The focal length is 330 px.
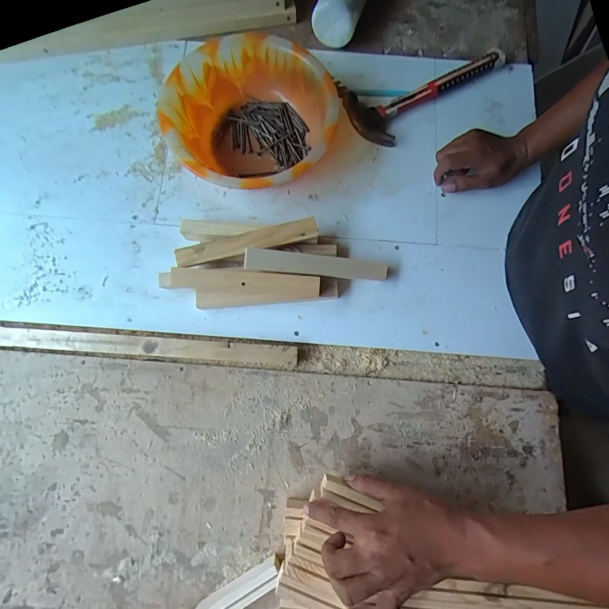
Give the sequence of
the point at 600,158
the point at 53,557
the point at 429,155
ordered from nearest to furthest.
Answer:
the point at 600,158, the point at 53,557, the point at 429,155

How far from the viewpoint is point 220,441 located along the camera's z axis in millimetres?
422

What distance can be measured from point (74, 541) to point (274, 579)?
248mm

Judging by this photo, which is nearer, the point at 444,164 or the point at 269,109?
the point at 444,164

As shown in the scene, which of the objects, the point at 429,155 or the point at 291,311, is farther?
the point at 429,155

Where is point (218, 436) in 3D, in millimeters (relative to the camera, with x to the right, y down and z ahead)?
(-112, 173, 424)

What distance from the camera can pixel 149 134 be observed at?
1.693 ft

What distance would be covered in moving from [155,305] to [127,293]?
0.05 m

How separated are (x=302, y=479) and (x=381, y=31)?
0.69 metres

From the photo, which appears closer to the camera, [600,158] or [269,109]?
[600,158]

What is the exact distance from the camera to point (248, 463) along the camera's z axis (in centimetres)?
41.8

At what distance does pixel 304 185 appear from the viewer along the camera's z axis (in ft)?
1.59

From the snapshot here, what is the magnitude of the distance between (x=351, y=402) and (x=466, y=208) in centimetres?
33.7

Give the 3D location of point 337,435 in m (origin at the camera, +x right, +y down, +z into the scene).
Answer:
(0.043, 0.171, 0.426)

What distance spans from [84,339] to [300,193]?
1.201 feet

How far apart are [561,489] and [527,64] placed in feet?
2.11

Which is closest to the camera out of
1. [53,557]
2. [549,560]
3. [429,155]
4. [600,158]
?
[600,158]

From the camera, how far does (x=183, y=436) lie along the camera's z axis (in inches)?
16.68

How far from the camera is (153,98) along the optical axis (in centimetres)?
53.7

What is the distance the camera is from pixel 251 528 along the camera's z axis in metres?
0.40

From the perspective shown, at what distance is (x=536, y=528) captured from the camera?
282mm

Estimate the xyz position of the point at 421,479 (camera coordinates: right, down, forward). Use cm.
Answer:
(15.0, 22.5, 41.8)

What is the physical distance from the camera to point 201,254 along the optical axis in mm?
435
